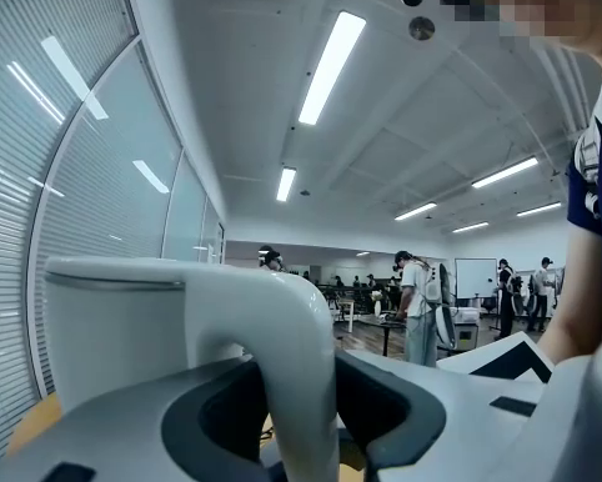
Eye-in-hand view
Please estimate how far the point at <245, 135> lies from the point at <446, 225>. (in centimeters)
My estimate is 642.3 centimeters.
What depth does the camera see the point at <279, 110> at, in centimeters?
247.6 centimeters or so.
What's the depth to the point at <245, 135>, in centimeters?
Approximately 292.0 centimeters.
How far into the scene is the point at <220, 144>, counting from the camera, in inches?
Its depth is about 118.8 inches.
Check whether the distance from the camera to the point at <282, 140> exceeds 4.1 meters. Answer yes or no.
no
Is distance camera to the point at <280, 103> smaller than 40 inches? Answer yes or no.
no
